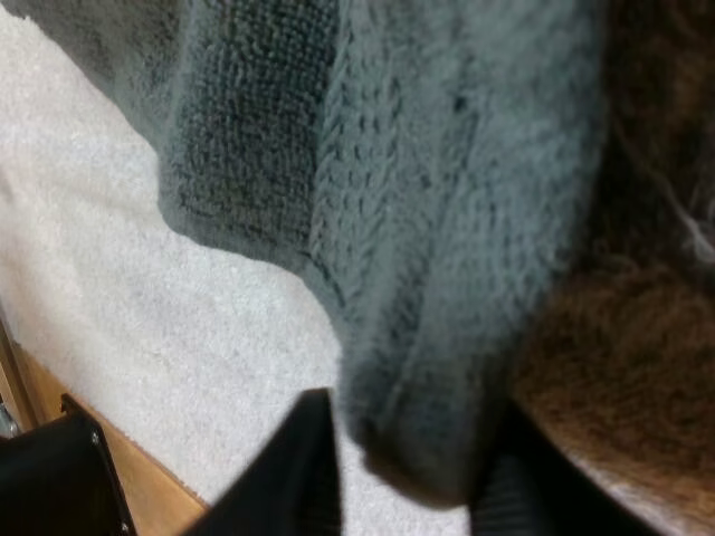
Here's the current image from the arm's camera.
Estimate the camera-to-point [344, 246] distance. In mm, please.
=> 124
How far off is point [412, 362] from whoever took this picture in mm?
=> 95
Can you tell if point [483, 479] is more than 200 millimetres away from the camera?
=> Nope
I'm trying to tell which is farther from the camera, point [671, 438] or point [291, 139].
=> point [291, 139]
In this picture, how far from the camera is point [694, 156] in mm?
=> 87
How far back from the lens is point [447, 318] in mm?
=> 92
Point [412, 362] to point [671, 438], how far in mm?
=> 43
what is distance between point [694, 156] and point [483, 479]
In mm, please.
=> 50
